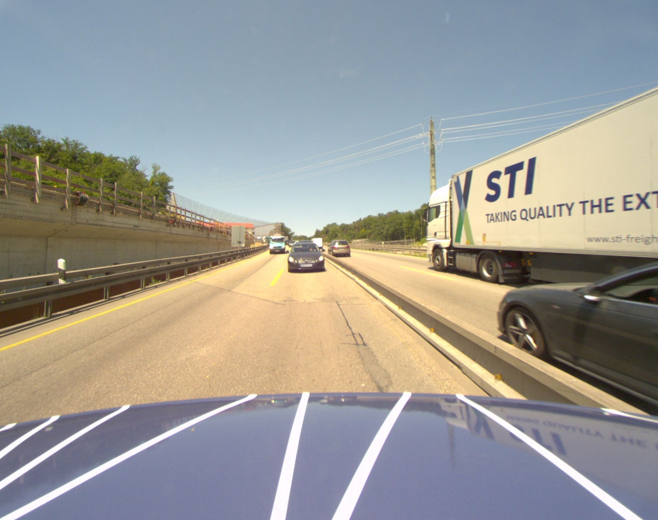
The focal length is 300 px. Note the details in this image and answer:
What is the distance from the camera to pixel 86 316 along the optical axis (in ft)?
22.6

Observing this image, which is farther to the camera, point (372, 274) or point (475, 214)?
point (372, 274)

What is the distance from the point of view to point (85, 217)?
1245cm

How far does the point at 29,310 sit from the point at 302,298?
610 cm

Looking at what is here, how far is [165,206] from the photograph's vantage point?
2034 cm

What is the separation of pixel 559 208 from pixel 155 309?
10108 mm

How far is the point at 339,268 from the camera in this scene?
15.8m

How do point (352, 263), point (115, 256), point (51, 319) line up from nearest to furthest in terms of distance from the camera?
1. point (51, 319)
2. point (115, 256)
3. point (352, 263)

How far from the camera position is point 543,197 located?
7.76 metres

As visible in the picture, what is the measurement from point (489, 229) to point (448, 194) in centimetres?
353

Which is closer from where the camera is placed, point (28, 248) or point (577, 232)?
point (577, 232)

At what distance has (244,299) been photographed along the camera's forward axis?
28.5 feet

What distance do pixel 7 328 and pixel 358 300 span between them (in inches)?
320

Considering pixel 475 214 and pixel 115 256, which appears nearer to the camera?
pixel 475 214

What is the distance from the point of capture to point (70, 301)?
6634 millimetres

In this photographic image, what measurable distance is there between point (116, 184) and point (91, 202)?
1929mm

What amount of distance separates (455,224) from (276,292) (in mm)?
7517

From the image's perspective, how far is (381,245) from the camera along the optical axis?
121ft

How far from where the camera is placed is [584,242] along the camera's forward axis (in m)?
6.76

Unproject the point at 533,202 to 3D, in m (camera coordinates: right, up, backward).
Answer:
(5.22, 1.51, -8.10)

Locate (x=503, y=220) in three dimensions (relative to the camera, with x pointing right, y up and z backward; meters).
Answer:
(5.11, 1.18, -9.29)

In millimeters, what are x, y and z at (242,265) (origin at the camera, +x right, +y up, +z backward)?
(-6160, -407, -20585)

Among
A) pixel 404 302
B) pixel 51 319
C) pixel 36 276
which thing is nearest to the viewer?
pixel 404 302
